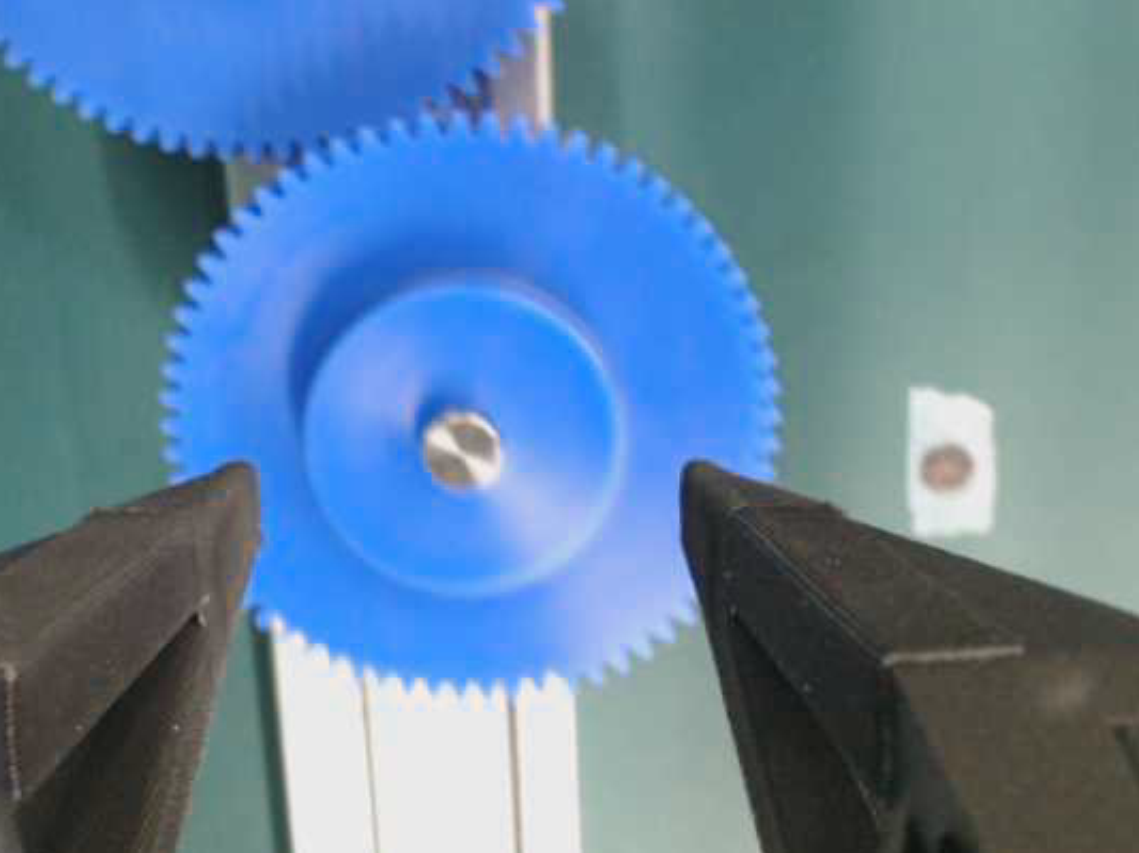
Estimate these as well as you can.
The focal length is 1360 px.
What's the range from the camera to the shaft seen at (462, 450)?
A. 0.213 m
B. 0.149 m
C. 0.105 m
A. 0.213 m
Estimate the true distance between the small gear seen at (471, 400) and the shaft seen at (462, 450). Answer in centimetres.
0.8 cm
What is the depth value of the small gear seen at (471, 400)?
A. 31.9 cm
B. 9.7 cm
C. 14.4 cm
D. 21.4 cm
D. 21.4 cm
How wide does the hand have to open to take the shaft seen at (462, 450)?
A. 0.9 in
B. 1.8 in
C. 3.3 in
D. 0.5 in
D. 0.5 in
